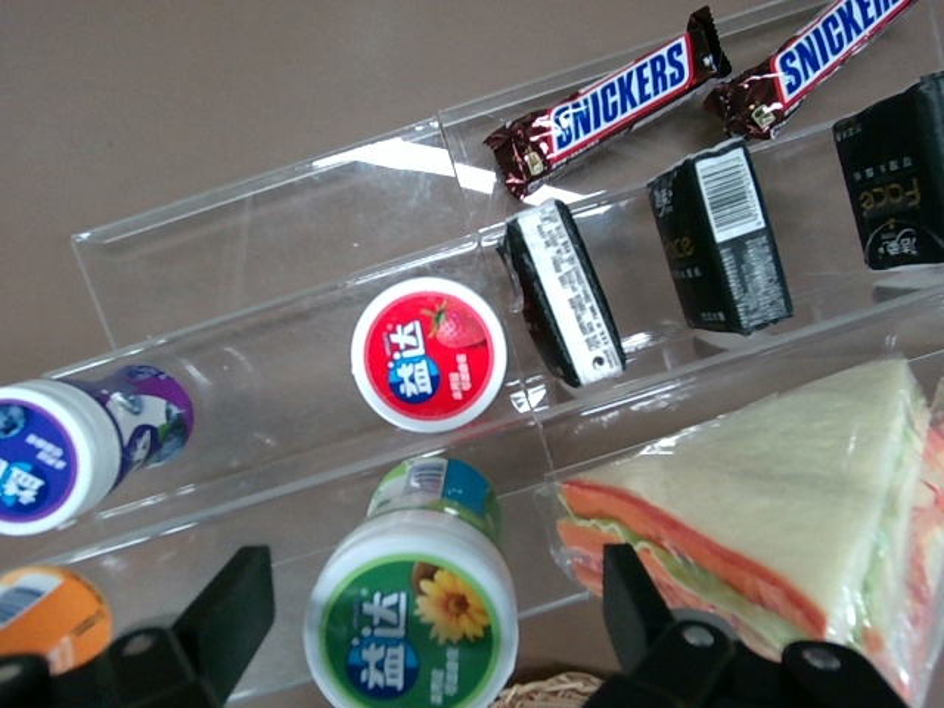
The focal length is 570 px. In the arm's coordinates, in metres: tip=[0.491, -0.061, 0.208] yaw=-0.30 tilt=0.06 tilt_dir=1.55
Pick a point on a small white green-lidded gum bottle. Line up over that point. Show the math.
Small white green-lidded gum bottle: at (412, 608)
Going straight down, the gripper lands at: (442, 550)
Gap right in the picture ≈ -0.007 m
Gap up in the picture ≈ -0.008 m
Picture right, in the arm's axes = (cos(yaw), sin(yaw)) = (cos(-0.30), sin(-0.30)) = (0.955, -0.296)
Picture up, in the arm's axes = (-sin(yaw), cos(yaw)) = (0.296, 0.955)
Move = gap right × picture right + gap up × picture up = -0.007 × (0.955, -0.296) + (-0.008) × (0.296, 0.955) = (-0.009, -0.006) m
Target = tip + move = (0.491, -0.061) + (-0.009, -0.006) = (0.482, -0.067) m
Distance to move = √((-0.009)² + (-0.006)²) = 0.011 m
Already lined up (within 0.02 m)? 0.011 < 0.02, so yes
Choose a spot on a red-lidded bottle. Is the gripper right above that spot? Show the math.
Red-lidded bottle: at (431, 354)
Going straight down, the gripper lands at: (442, 550)
Gap right in the picture ≈ -0.007 m
Gap up in the picture ≈ 0.051 m
Picture right, in the arm's axes = (cos(yaw), sin(yaw)) = (cos(-0.30), sin(-0.30)) = (0.955, -0.296)
Picture up, in the arm's axes = (-sin(yaw), cos(yaw)) = (0.296, 0.955)
Move = gap right × picture right + gap up × picture up = -0.007 × (0.955, -0.296) + 0.051 × (0.296, 0.955) = (0.008, 0.051) m
Target = tip + move = (0.491, -0.061) + (0.008, 0.051) = (0.499, -0.010) m
Distance to move = √(0.008² + 0.051²) = 0.052 m
Lined up (within 0.02 m)? 0.052 ≥ 0.02, so no
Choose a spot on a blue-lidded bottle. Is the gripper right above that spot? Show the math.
Blue-lidded bottle: at (59, 450)
Going straight down, the gripper lands at: (442, 550)
Gap right in the picture ≈ -0.140 m
Gap up in the picture ≈ 0.019 m
Picture right, in the arm's axes = (cos(yaw), sin(yaw)) = (cos(-0.30), sin(-0.30)) = (0.955, -0.296)
Picture up, in the arm's axes = (-sin(yaw), cos(yaw)) = (0.296, 0.955)
Move = gap right × picture right + gap up × picture up = -0.140 × (0.955, -0.296) + 0.019 × (0.296, 0.955) = (-0.128, 0.060) m
Target = tip + move = (0.491, -0.061) + (-0.128, 0.060) = (0.363, -0.001) m
Distance to move = √((-0.128)² + 0.060²) = 0.141 m
Lined up (within 0.02 m)? 0.141 ≥ 0.02, so no
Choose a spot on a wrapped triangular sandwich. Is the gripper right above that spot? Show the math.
Wrapped triangular sandwich: at (767, 496)
Going straight down, the gripper lands at: (442, 550)
Gap right in the picture ≈ 0.090 m
Gap up in the picture ≈ 0.012 m
Picture right, in the arm's axes = (cos(yaw), sin(yaw)) = (cos(-0.30), sin(-0.30)) = (0.955, -0.296)
Picture up, in the arm's axes = (-sin(yaw), cos(yaw)) = (0.296, 0.955)
Move = gap right × picture right + gap up × picture up = 0.090 × (0.955, -0.296) + 0.012 × (0.296, 0.955) = (0.090, -0.015) m
Target = tip + move = (0.491, -0.061) + (0.090, -0.015) = (0.581, -0.076) m
Distance to move = √(0.090² + (-0.015)²) = 0.091 m
Lined up (within 0.02 m)? 0.091 ≥ 0.02, so no
